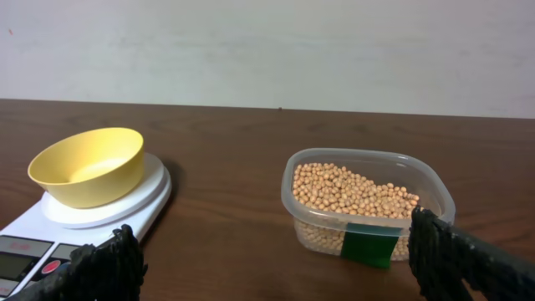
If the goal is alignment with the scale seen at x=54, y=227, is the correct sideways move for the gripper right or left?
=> left
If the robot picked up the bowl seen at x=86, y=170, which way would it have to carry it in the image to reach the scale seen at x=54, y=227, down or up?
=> down
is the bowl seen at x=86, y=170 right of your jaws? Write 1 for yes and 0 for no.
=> 0
